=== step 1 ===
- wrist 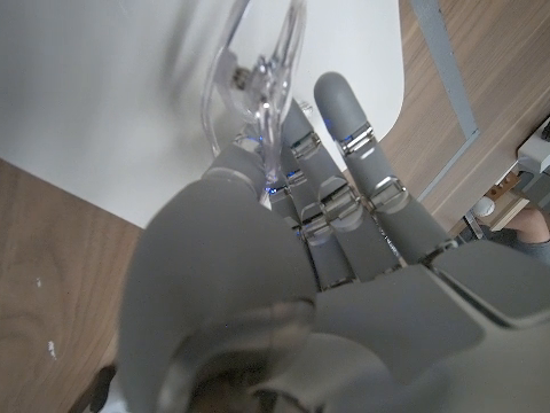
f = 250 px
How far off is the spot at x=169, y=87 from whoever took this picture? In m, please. 0.130 m.
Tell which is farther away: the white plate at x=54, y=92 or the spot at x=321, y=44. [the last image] The spot at x=321, y=44.
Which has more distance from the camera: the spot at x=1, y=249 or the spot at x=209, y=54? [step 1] The spot at x=1, y=249.
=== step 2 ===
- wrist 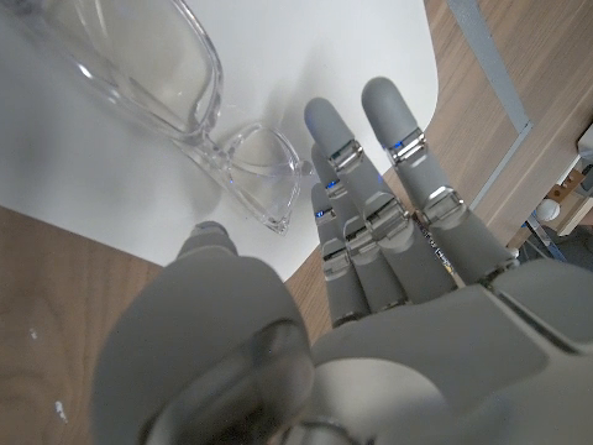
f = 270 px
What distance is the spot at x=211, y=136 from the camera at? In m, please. 0.146 m.
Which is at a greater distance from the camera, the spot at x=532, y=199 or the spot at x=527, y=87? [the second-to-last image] The spot at x=532, y=199.
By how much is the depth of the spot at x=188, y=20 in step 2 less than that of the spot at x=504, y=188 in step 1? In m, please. 0.807 m.
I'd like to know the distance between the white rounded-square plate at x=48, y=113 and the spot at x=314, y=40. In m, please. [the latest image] 0.113 m.
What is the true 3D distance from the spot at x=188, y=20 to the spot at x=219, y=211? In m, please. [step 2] 0.084 m.
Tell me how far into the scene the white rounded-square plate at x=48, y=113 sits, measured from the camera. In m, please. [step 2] 0.117 m.
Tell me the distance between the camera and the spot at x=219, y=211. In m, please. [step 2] 0.169 m.
